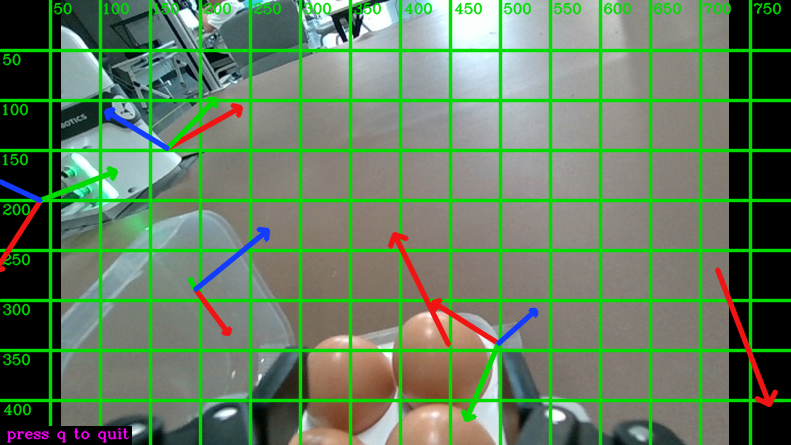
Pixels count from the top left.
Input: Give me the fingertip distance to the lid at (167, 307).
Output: approximately 101mm
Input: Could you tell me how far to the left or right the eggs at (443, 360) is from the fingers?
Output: right by 14mm
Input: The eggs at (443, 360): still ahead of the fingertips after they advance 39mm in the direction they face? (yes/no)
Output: no
